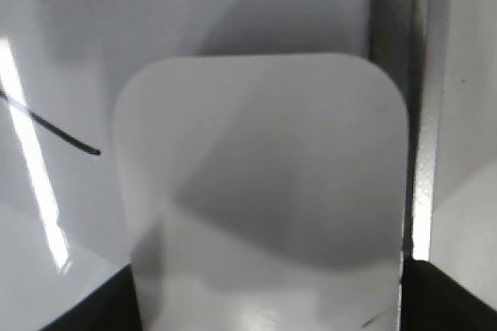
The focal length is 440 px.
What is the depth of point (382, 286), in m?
0.100
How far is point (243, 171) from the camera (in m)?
0.093
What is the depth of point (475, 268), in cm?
14.4
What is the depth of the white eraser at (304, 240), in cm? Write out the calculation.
Real size ≈ 6.1 cm
Edge pixels: (130, 240), (401, 240)
Size in the image = 401 - 130 = 271 px
Distance from the camera = focal length × real size / size in the image = 440 × 6.1 / 271 = 9.9 cm
